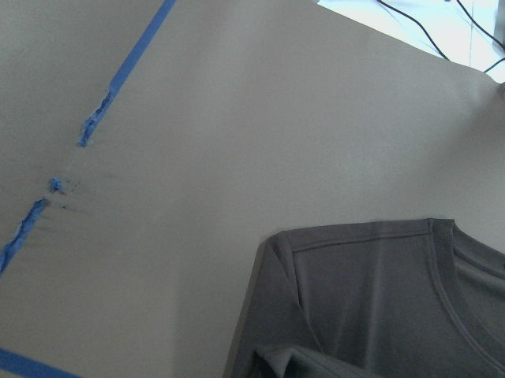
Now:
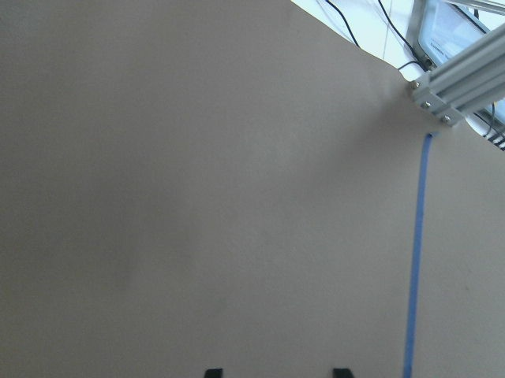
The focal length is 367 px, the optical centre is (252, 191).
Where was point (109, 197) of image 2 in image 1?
[224, 225]
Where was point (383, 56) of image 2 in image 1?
[469, 60]
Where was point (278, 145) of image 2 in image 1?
[368, 165]
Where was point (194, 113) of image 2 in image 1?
[288, 144]
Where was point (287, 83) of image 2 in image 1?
[371, 105]
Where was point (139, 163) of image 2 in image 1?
[246, 194]
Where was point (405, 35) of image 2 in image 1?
[492, 32]
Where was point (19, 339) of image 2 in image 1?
[166, 346]
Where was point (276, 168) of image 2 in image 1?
[368, 186]
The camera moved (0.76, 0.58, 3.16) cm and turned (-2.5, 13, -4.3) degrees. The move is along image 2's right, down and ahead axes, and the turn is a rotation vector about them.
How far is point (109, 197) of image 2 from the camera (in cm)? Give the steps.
In image 1: (224, 225)
Lens distortion: small
With the camera's turn undone = (224, 225) rotated by (2.5, -13, 4.3) degrees = (136, 205)
Parallax in x = 136 - 109 = 27 px
Pixels from centre = 136 - 252 = -116 px
Depth = (focal length × move right - pixels from centre × move ahead) / parallax = (367 × 0.76 - (-116) × 3.16) / 27 = (278.92 - (-366.56)) / 27 = 645.48 / 27 = 23.9 cm
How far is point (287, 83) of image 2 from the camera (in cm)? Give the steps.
In image 1: (371, 105)
Lens distortion: small
With the camera's turn undone = (371, 105) rotated by (2.5, -13, 4.3) degrees = (291, 98)
Parallax in y = 98 - 83 = 15 px
Pixels from centre = 98 - 191 = -93 px
Depth = (focal length × move down - pixels from centre × move ahead) / parallax = (367 × 0.58 - (-93) × 3.16) / 15 = (212.86 - (-293.88)) / 15 = 506.74 / 15 = 33.8 cm
